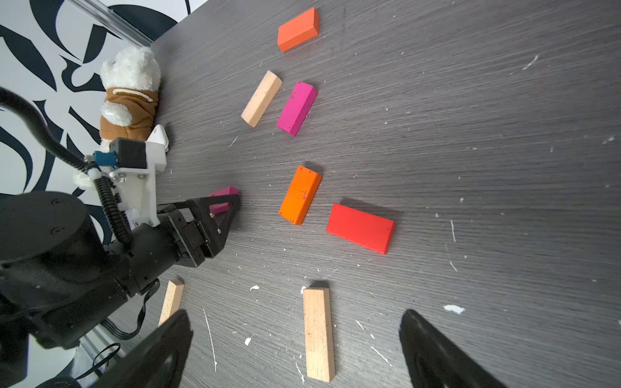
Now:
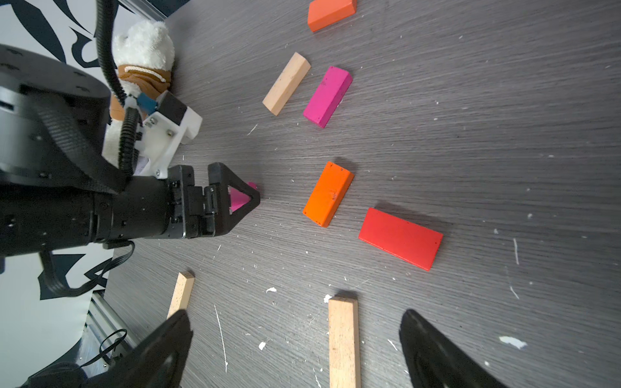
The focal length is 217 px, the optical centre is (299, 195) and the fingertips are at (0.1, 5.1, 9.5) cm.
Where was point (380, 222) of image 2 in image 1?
[344, 216]
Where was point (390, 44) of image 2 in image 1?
[347, 60]
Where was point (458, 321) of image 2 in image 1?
[411, 297]
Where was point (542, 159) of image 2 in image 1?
[468, 152]
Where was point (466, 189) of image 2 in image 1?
[412, 182]
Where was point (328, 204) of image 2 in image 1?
[300, 204]
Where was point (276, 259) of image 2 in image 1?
[258, 259]
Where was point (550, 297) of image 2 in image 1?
[480, 267]
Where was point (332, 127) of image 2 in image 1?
[302, 135]
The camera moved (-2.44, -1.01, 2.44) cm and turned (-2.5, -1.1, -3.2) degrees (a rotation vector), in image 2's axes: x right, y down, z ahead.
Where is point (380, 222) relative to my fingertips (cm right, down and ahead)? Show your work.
In image 1: (344, 216)
Lens distortion: small
Corrected for the turn = (344, 216) rotated by (2.5, 1.1, 3.2) degrees = (347, 209)
Shift in x = 347 − 380 = -33 px
Pixels from centre = 347 − 299 = 48 px
Depth = (focal length × move right − pixels from centre × move ahead) / shift = (217 × (-2.44) − 48 × 2.44) / (-33) = (-529.48 − 117.12) / (-33) = -646.6 / (-33) = 19.6 cm
Right of the camera = (x − centre x) × depth / focal length = (380 − 299) × 19.6 / 217 = 7.3 cm
Down from the camera = (y − centre y) × depth / focal length = (222 − 195) × 19.6 / 217 = 2.4 cm
From the fingertips = (right, down, depth) − fingertips = (7.3, 2.4, 19.6) − (0.1, 5.1, 9.5) = (7.2, -2.7, 10.1) cm
Between the fingers? no
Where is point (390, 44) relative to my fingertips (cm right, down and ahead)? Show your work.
In image 1: (347, 60)
Lens distortion: small
Corrected for the turn = (347, 60) rotated by (2.5, 1.1, 3.2) degrees = (361, 49)
Shift in x = 361 − 390 = -29 px
Pixels from centre = 361 − 299 = 62 px
Depth = (focal length × move right − pixels from centre × move ahead) / shift = (217 × (-2.44) − 62 × 2.44) / (-29) = (-529.48 − 151.28) / (-29) = -680.76 / (-29) = 23.5 cm
Right of the camera ≈ 9.8 cm
Down from the camera ≈ -15.3 cm
From the fingertips = (right, down, depth) − fingertips = (9.8, -15.3, 23.5) − (0.1, 5.1, 9.5) = (9.7, -20.4, 14.0) cm
Between the fingers? no
